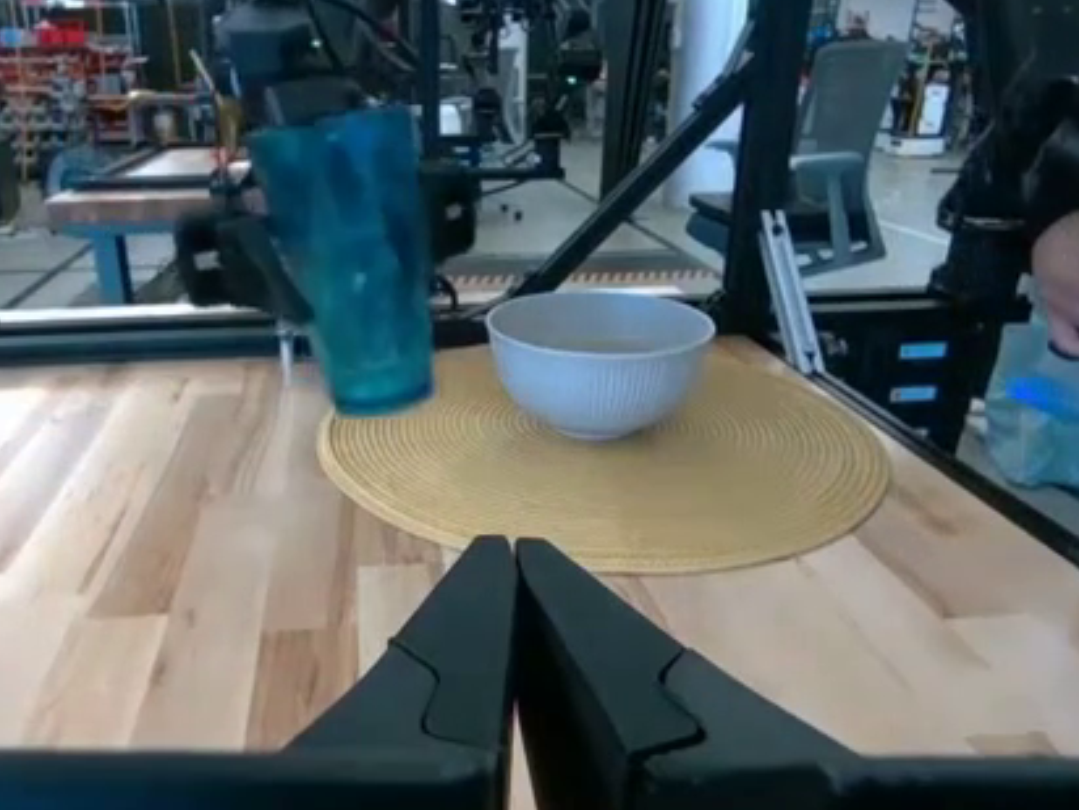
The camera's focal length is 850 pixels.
right or left: to end up in the horizontal centre of the frame, which way does the cup move?
right
The round woven placemat at column 750, row 478 needs to end up where the cup at column 339, row 163 is; how far left/right, up/down and forward/back should it go by the camera's axes? Give it in mm. Count right and down and forward as positive.
(-242, -163, -98)
The cup wider than 40 millimeters?
yes
